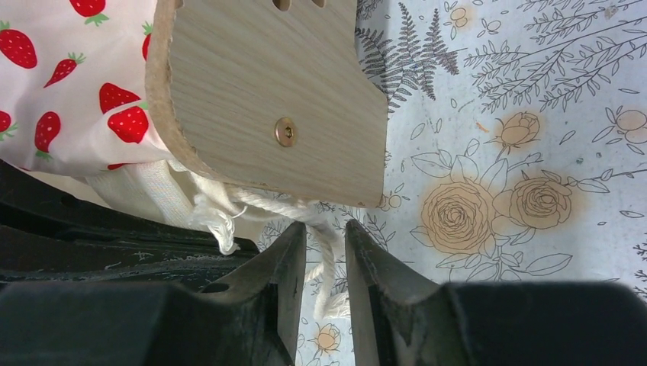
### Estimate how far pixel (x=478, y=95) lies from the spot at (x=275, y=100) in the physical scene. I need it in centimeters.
12.4

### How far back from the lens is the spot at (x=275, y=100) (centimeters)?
13.0

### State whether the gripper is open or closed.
The gripper is slightly open, with a narrow gap between its fingers.

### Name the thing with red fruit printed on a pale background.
It is a piece of fabric with a strawberry print.

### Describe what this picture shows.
A dark gripper is near a white rope beside a wood-grain panel and strawberry-print fabric, above a surface patterned with flowers and leaves.

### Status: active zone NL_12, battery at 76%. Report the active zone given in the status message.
NL_12

